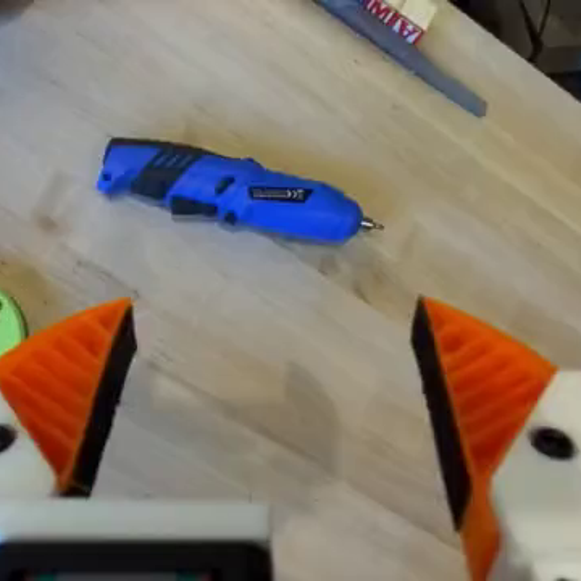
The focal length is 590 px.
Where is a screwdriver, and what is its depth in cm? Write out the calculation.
Pixel: (205, 184)
Endpoints: (235, 225), (248, 159)
Size in the image = sqrt((248 - 235)^2 + (225 - 159)^2) = 67 px
True size: about 5.2 cm
Distance = focal length * true size / size in the image = 590 * 5.2 / 67 = 45.8 cm
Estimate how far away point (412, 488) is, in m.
0.479
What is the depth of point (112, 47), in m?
0.475
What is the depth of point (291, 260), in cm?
48.5
